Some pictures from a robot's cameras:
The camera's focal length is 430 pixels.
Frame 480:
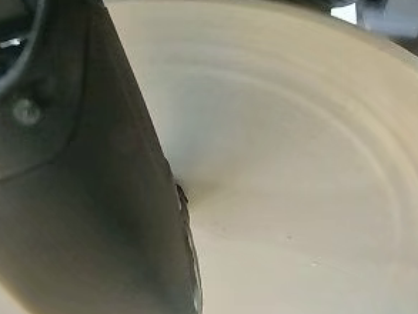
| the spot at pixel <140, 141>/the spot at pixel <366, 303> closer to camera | the spot at pixel <140, 141> |
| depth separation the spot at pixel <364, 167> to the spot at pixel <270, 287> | 1 in |
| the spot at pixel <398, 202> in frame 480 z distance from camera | 5 in |
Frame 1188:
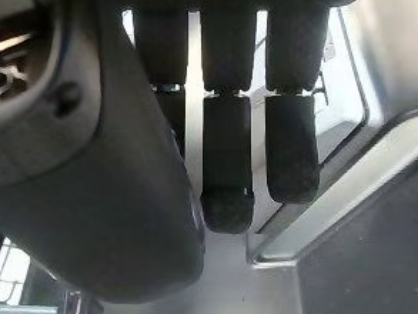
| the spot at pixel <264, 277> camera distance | 7 in |
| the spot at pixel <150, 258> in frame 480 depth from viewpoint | 3 in |
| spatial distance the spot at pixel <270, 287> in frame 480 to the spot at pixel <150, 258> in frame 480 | 4 in |
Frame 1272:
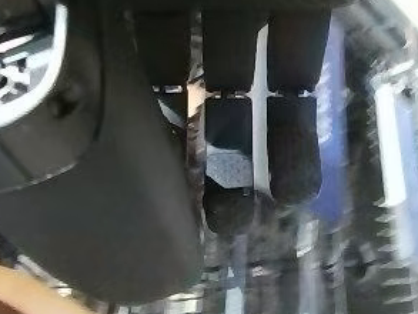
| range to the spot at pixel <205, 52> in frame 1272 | 5 in |
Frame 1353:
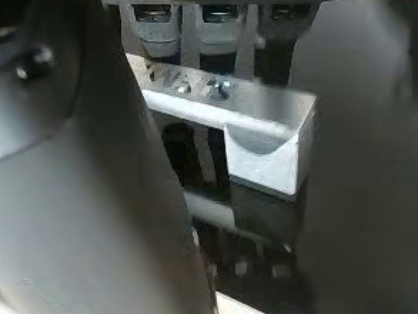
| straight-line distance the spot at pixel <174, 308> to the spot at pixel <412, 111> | 9 in |
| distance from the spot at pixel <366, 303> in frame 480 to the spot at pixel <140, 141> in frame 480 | 5 in |
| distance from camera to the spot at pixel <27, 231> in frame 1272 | 3 in |
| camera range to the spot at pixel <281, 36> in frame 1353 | 5 in |
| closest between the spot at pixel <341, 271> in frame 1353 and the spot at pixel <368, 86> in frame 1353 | the spot at pixel <341, 271> in frame 1353 |
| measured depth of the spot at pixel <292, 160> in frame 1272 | 5 in |
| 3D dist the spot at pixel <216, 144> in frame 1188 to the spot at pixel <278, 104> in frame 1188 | 1 in |
